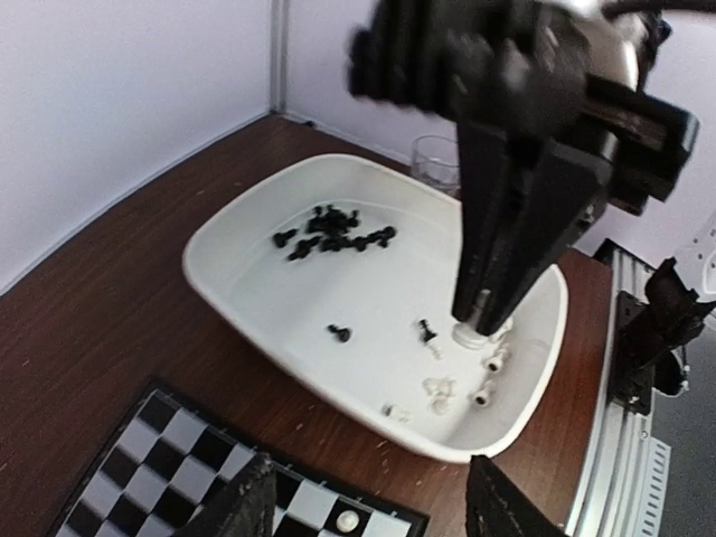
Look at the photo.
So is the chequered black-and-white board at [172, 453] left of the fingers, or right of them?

Pretty sure it's left.

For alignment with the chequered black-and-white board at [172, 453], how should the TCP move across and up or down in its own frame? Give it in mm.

It's 169 mm to the left and 160 mm down in the gripper's frame.

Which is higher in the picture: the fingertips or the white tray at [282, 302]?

The white tray at [282, 302] is higher in the picture.

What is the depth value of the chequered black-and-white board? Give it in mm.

Roughly 269 mm.

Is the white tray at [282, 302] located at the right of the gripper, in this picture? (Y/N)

N

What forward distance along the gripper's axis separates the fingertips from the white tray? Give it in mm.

Around 293 mm to go.

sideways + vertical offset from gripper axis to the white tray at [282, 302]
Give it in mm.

To center the white tray at [282, 302] on the tool axis, the gripper moves 97 mm to the left and 102 mm down.

